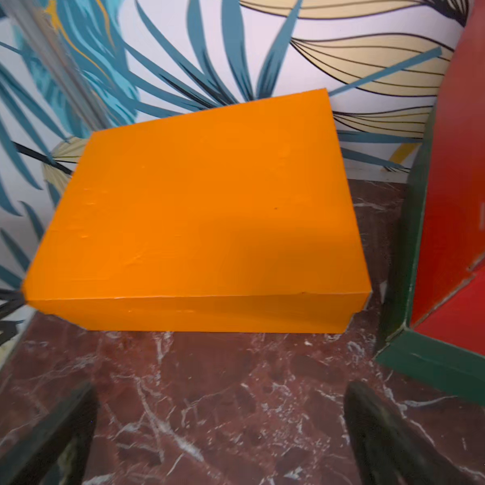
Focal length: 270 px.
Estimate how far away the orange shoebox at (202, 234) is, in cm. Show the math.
Actual span ≈ 33.6 cm
Edge pixels: (30, 267), (352, 206)
Span in the image = √((352 − 30)² + (267 − 206)²) = 328 px
Distance from the camera = focal length × actual span / span in the image = 270 × 33.6 / 328 = 27.7 cm
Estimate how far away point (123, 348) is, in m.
0.354
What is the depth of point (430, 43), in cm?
28.6
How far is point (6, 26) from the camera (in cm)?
38.8
